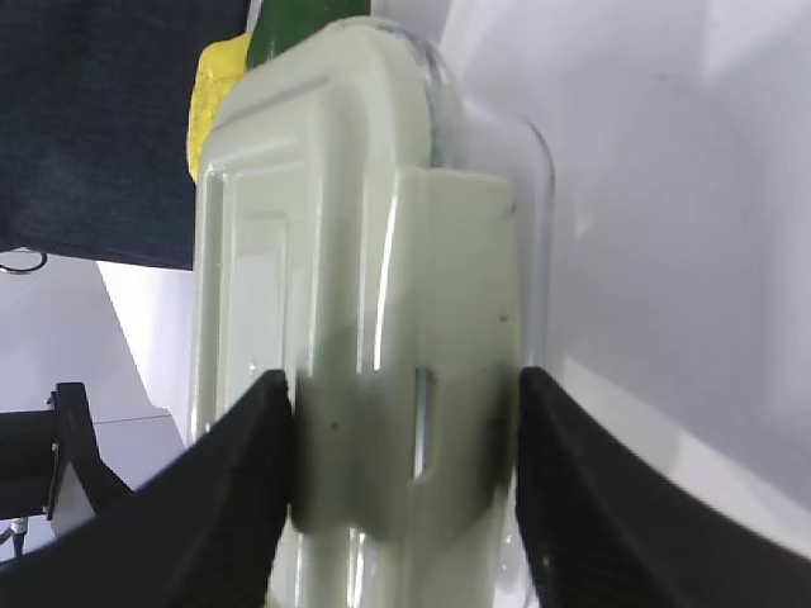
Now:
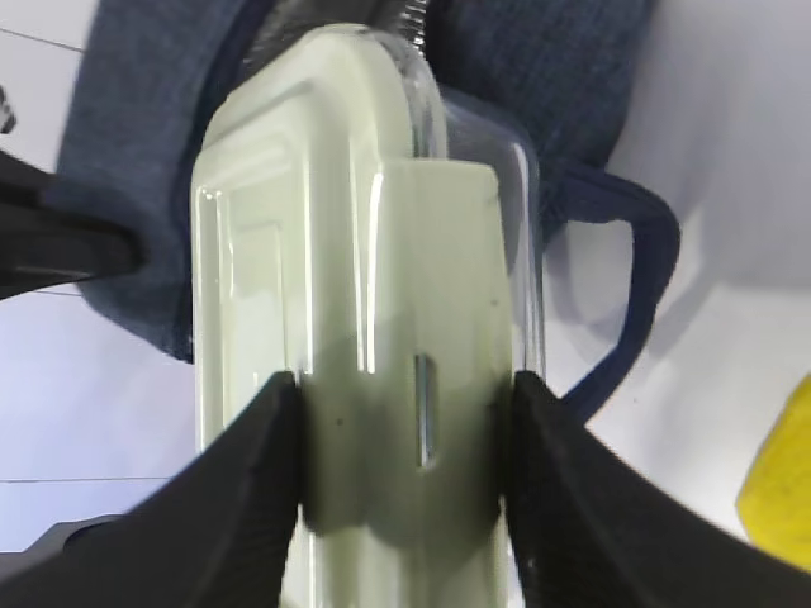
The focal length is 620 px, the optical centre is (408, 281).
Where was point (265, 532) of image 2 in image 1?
on the gripper
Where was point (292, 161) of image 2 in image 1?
moved
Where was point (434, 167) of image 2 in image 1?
moved
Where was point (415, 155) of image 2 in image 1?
moved
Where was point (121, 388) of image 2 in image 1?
out of view
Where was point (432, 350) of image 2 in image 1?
moved
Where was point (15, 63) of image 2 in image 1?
out of view
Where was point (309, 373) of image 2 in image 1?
moved
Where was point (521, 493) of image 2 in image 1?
on the gripper
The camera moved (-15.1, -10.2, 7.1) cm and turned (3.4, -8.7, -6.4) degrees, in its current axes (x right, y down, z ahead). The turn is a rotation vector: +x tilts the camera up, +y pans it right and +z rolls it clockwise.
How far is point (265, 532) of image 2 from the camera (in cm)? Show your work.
Match in image 1: it moves with the camera, so can't triangulate
Estimated depth ≈ 8.4 cm
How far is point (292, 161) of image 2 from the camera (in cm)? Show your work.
Match in image 1: it moved, so can't triangulate
Estimated depth ≈ 10.6 cm
